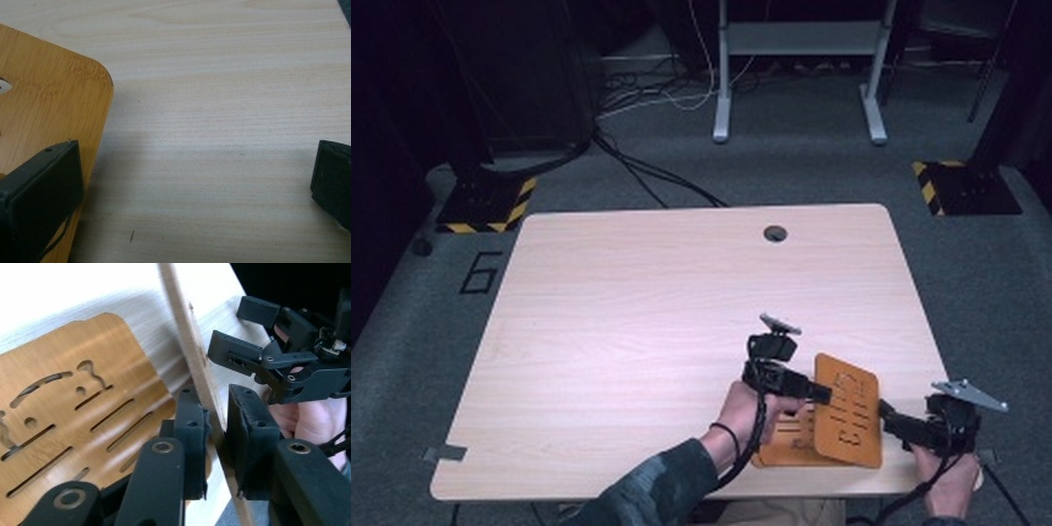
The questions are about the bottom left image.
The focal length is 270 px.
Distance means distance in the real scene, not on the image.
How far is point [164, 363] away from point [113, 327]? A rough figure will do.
approximately 50 millimetres
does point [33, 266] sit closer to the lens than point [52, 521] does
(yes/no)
no
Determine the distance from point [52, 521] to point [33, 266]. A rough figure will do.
approximately 162 millimetres
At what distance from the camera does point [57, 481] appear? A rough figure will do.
approximately 140 millimetres
